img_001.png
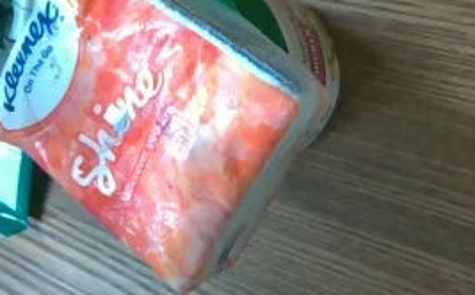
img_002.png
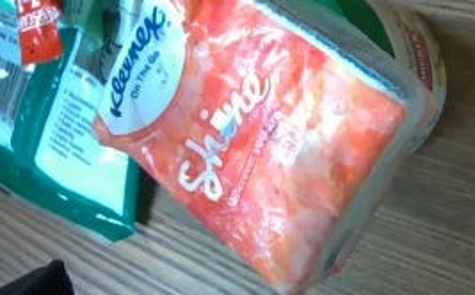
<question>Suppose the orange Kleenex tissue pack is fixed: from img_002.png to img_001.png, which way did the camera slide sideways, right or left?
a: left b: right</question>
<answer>b</answer>
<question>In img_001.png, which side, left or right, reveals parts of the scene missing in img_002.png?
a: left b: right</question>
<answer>b</answer>
